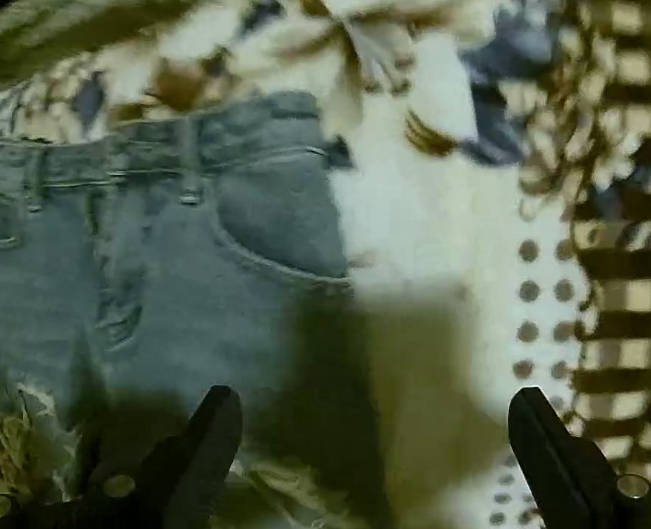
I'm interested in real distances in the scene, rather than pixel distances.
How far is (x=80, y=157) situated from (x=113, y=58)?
0.08m

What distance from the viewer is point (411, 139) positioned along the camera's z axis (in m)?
0.22

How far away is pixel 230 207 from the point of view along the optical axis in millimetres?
254

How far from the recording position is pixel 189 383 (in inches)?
10.82

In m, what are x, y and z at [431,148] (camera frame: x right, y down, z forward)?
(0.052, -0.058, 0.217)

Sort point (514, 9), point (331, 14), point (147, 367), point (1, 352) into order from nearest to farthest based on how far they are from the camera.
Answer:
point (514, 9) < point (331, 14) < point (147, 367) < point (1, 352)

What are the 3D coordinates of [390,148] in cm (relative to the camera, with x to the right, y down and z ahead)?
(3.2, -5.9, 22.4)

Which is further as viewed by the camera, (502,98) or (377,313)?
(377,313)

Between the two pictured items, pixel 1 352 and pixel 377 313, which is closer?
pixel 377 313

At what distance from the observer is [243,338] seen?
0.851ft

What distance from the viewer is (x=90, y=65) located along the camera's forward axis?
29.9 cm

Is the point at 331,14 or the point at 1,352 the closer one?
the point at 331,14

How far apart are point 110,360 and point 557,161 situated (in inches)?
12.22

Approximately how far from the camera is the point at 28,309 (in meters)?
0.33

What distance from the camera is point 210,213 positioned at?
0.26 m

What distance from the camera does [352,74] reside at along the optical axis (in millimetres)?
228

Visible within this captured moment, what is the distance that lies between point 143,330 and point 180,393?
49 millimetres

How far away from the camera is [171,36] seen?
0.27 meters

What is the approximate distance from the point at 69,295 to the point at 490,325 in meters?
0.29

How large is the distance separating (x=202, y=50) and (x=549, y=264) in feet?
0.78

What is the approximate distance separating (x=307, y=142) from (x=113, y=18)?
7.86 inches

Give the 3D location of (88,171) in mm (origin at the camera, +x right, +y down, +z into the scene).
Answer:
(-174, -68, 297)

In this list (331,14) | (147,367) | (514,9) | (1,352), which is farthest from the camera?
(1,352)
